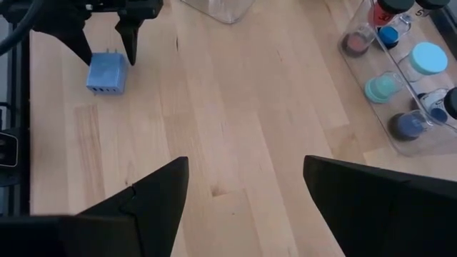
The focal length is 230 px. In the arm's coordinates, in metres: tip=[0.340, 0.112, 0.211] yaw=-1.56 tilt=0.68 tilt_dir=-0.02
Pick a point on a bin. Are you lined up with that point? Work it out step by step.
Bin: pixel (400, 145)
Going straight down, the gripper lands at: (231, 191)
Offset right in the image ≈ 0.264 m
Offset up in the image ≈ 0.071 m
Image right, in the arm's axes = (cos(yaw), sin(yaw)) = (cos(-1.56), sin(-1.56)) = (0.011, -1.000)
Image up, in the arm's axes = (-sin(yaw), cos(yaw)) = (1.000, 0.011)
Move = offset right × image right + offset up × image up = 0.264 × (0.011, -1.000) + 0.071 × (1.000, 0.011) = (0.074, -0.263) m
New position = tip + move = (0.340, 0.112) + (0.074, -0.263) = (0.414, -0.151) m
Length of the move = √(0.074² + (-0.263)²) = 0.273 m
Lined up (within 0.02 m)? 0.273 ≥ 0.02, so no
